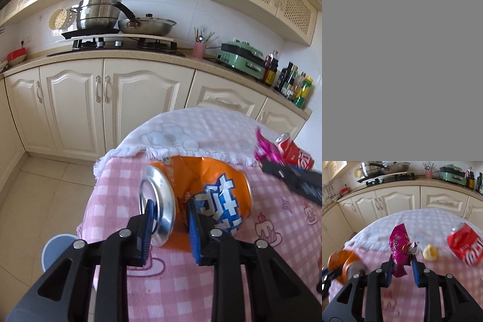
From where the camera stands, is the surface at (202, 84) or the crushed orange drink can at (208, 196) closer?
The crushed orange drink can at (208, 196)
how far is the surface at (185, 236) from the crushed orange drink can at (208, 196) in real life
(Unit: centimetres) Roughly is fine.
4 cm
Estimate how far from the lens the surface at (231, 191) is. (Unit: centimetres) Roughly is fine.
11 cm
